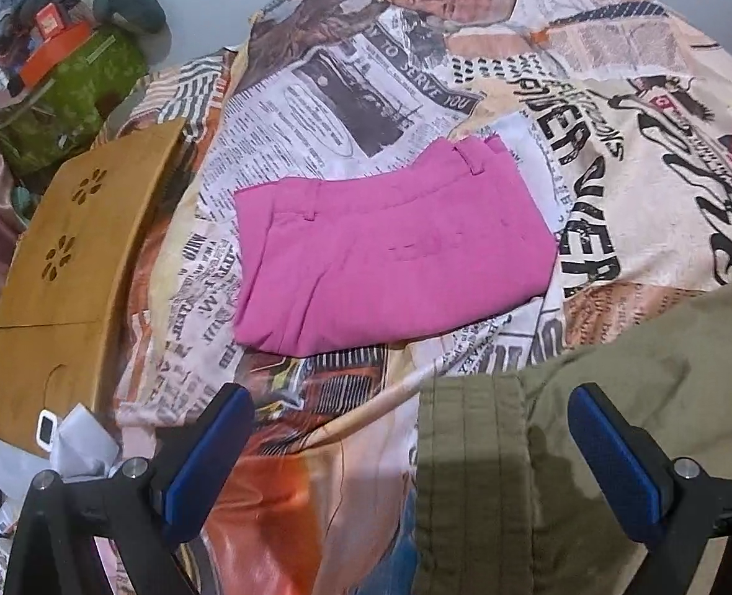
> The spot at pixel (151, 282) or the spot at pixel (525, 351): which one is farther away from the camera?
spot at pixel (151, 282)
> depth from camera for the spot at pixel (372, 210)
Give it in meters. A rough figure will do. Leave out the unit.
0.32
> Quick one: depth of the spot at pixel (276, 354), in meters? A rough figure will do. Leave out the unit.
0.28
